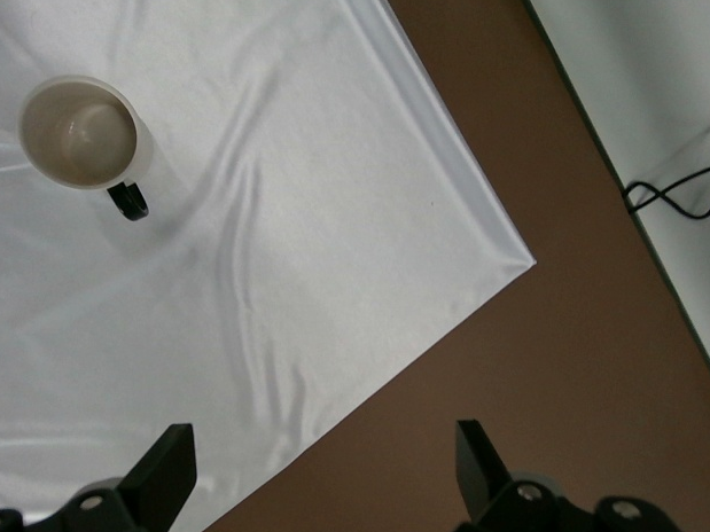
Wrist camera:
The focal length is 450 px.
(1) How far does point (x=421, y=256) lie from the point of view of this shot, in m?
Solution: 0.558
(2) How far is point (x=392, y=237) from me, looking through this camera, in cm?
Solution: 54.5
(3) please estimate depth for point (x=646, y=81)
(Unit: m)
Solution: 0.544
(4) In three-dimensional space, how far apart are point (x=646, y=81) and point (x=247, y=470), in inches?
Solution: 26.9
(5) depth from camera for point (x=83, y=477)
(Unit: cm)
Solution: 48.4
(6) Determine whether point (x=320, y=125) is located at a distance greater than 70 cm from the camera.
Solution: nope
